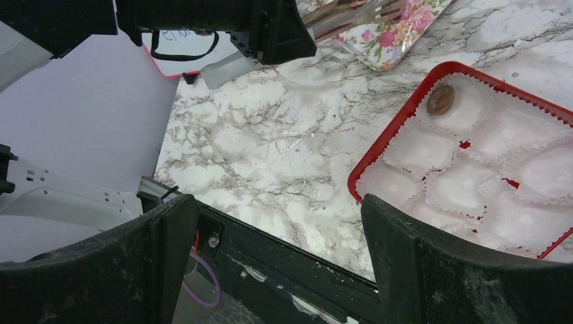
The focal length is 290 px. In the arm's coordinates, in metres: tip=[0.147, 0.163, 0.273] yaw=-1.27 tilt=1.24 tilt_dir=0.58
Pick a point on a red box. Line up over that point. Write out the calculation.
Red box: pixel (448, 67)
Where the gripper would land: (423, 225)
Gap right in the image ~ 0.060 m
Gap up in the image ~ 0.163 m
Image right, in the arm's axes = (cos(yaw), sin(yaw)) = (cos(-1.27), sin(-1.27)) = (0.296, -0.955)
Image up, in the arm's axes = (-sin(yaw), cos(yaw)) = (0.955, 0.296)
Move = gap right * image right + gap up * image up = 0.060 * (0.296, -0.955) + 0.163 * (0.955, 0.296) = (0.173, -0.009) m
Target = tip + move = (0.147, 0.163) + (0.173, -0.009) = (0.320, 0.154) m
Length of the move = sqrt(0.173**2 + (-0.009)**2) = 0.173 m
Lined up to begin with (within 0.02 m)? 0.173 >= 0.02, so no
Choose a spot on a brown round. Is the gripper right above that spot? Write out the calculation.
Brown round: pixel (440, 101)
Where the gripper would land: (423, 225)
Gap right in the image ~ 0.042 m
Gap up in the image ~ 0.140 m
Image right, in the arm's axes = (cos(yaw), sin(yaw)) = (cos(-1.27), sin(-1.27)) = (0.296, -0.955)
Image up, in the arm's axes = (-sin(yaw), cos(yaw)) = (0.955, 0.296)
Move = gap right * image right + gap up * image up = 0.042 * (0.296, -0.955) + 0.140 * (0.955, 0.296) = (0.146, 0.001) m
Target = tip + move = (0.147, 0.163) + (0.146, 0.001) = (0.293, 0.164) m
Length of the move = sqrt(0.146**2 + 0.001**2) = 0.146 m
Lined up (within 0.02 m)? 0.146 >= 0.02, so no
